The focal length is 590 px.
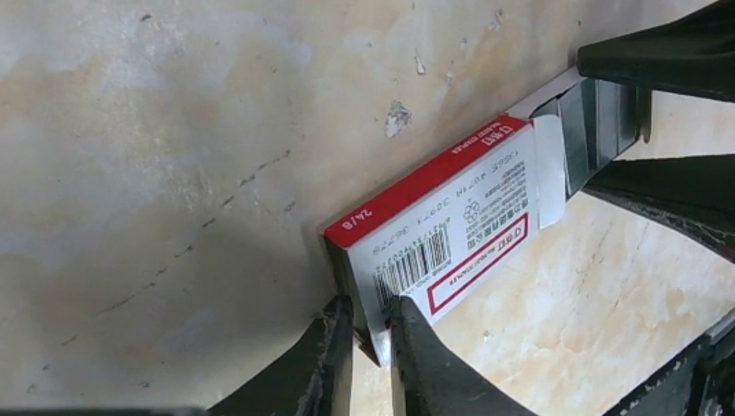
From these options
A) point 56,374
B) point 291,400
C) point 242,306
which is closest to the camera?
point 291,400

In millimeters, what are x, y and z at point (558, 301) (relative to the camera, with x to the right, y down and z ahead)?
(74, 36, 229)

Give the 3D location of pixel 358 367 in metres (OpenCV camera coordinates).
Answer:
(-0.002, 0.044, 0.162)

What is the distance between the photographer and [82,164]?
10.2 cm

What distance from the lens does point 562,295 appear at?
23.0 centimetres

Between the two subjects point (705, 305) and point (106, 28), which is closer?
point (106, 28)

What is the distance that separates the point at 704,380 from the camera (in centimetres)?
36.4

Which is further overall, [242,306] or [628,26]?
[628,26]

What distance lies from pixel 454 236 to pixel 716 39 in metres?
0.093

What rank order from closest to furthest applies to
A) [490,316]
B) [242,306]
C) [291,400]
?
1. [291,400]
2. [242,306]
3. [490,316]

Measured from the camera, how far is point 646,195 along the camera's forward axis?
0.186 metres

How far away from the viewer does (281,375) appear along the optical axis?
9.2cm

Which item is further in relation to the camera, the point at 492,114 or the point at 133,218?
the point at 492,114

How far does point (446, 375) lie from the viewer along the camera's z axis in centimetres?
9.2

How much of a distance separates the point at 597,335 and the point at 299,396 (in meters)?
0.213

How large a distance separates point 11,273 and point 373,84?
84 millimetres

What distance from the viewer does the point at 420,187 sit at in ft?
0.483

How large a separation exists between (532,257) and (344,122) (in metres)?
0.101

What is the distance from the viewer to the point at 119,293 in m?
0.112

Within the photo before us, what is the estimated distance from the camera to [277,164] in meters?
0.128

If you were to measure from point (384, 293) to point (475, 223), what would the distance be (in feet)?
0.107

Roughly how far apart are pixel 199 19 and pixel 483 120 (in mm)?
88

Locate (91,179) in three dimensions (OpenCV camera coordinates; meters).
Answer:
(-0.048, -0.005, 0.104)
